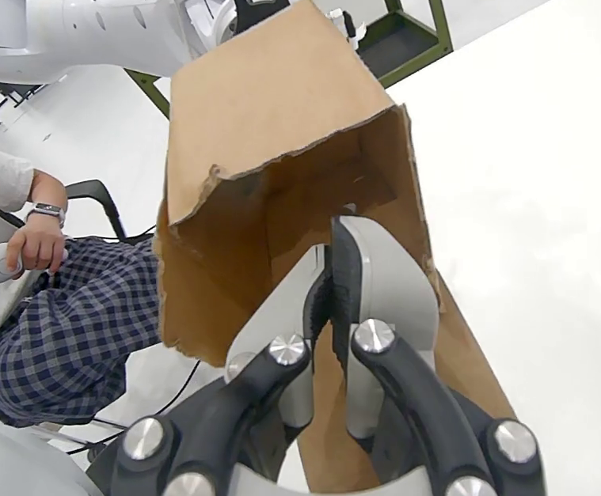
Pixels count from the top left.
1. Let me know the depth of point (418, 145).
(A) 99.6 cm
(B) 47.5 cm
(B) 47.5 cm
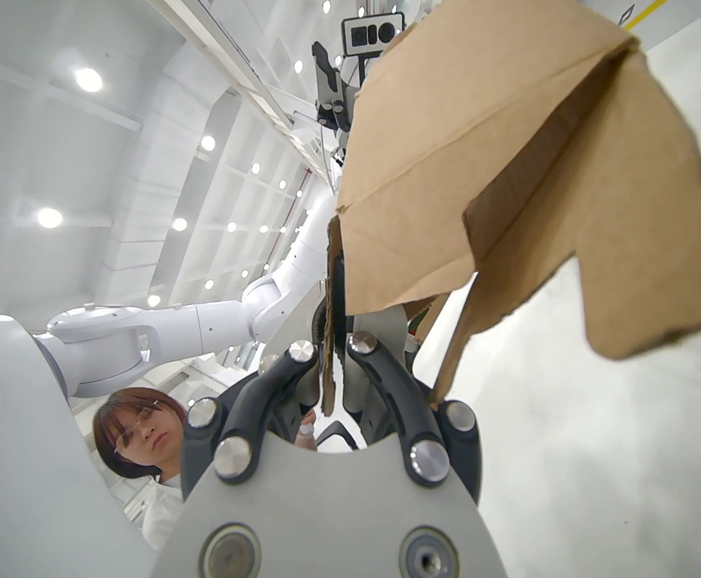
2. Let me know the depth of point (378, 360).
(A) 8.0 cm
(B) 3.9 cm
(A) 8.0 cm
